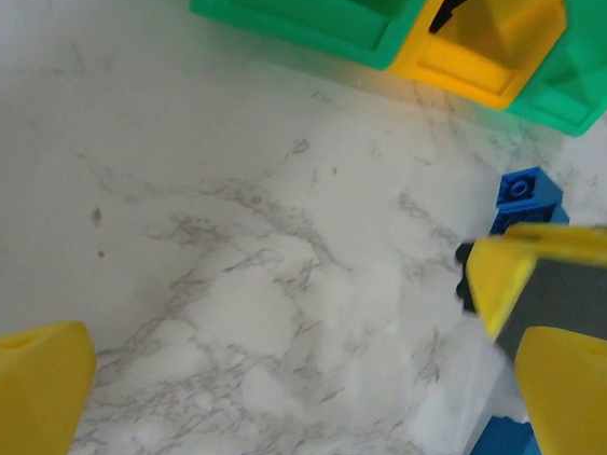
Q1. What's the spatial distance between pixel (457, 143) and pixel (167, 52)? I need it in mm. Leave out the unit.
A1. 224

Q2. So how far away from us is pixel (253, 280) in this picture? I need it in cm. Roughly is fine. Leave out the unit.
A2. 22

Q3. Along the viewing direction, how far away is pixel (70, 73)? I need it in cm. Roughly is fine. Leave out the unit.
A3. 18

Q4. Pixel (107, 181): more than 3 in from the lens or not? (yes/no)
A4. yes

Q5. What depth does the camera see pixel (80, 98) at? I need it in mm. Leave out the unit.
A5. 183

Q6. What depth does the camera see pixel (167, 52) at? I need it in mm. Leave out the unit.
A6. 208

